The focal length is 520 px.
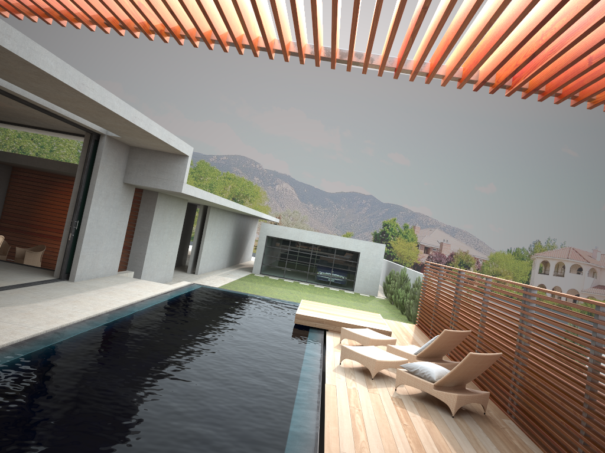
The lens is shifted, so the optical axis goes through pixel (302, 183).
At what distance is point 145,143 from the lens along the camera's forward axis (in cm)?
1189

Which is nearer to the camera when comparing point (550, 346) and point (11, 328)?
point (550, 346)

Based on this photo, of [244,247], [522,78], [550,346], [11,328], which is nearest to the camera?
[522,78]

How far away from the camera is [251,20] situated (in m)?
3.33

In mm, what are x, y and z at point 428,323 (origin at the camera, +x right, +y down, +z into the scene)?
(3065, 3426, 12685)

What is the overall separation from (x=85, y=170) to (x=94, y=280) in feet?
8.47

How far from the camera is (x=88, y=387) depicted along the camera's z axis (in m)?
5.26

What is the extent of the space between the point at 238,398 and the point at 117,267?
873cm

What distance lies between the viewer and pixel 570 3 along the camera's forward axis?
2.45 m

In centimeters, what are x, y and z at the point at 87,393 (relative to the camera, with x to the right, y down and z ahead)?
(-210, 206, 510)

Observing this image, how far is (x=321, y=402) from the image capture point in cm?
986

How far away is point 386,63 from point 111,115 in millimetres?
6518

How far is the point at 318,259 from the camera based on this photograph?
28.2 m

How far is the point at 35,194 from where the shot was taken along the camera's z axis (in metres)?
16.1

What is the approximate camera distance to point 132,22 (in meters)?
3.65

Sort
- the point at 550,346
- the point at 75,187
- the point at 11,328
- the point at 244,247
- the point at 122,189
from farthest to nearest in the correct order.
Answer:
the point at 244,247, the point at 122,189, the point at 75,187, the point at 11,328, the point at 550,346

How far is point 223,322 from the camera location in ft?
32.1

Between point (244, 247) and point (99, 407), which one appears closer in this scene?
point (99, 407)

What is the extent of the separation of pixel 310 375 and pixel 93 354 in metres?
2.84

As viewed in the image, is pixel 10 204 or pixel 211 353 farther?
pixel 10 204

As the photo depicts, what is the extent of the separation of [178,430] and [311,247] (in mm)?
23759

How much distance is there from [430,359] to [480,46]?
6.66 m

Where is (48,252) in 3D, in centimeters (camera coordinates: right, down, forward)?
(-774, 213, 1588)
